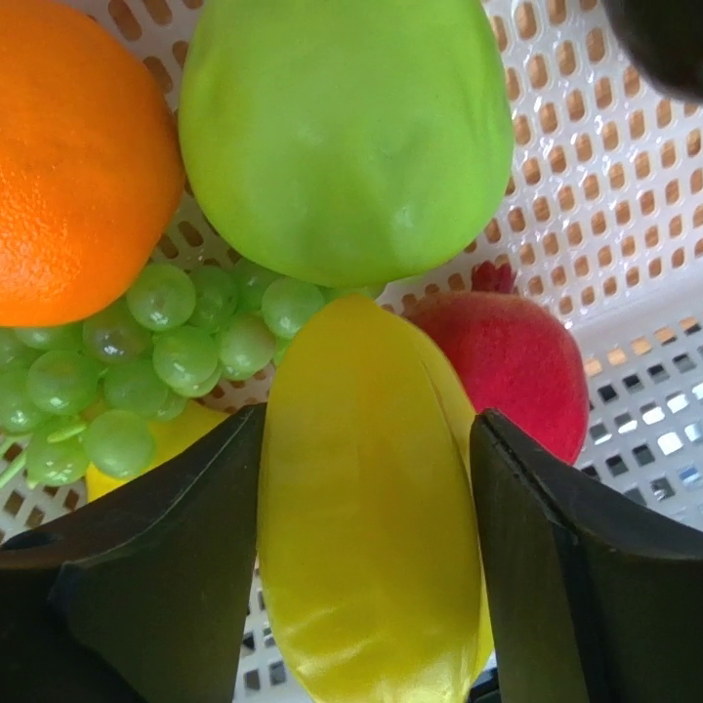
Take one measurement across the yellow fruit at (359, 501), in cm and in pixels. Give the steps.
Actual span ≈ 4.5 cm
Endpoints: (257, 510), (470, 493)
Span in pixels = sqrt((470 - 257)^2 + (510 - 493)^2) = 214 px
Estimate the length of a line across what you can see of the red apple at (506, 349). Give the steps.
Actual span ≈ 6.2 cm
Endpoints: (463, 292), (581, 448)
Span in pixels = sqrt((581 - 463)^2 + (448 - 292)^2) = 196 px
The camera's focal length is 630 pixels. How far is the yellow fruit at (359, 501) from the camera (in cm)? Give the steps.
Distance = focal length * actual span / span in pixels = 630 * 4.5 / 214 = 13.2 cm
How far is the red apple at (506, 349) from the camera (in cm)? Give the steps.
Distance = focal length * actual span / span in pixels = 630 * 6.2 / 196 = 19.9 cm
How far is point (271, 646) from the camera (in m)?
0.245
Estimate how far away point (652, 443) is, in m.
0.239
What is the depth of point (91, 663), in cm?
6.2
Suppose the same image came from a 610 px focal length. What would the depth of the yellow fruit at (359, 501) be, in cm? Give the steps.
Distance = focal length * actual span / span in pixels = 610 * 4.5 / 214 = 12.8 cm
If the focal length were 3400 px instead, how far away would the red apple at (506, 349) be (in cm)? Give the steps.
Distance = focal length * actual span / span in pixels = 3400 * 6.2 / 196 = 107.6 cm
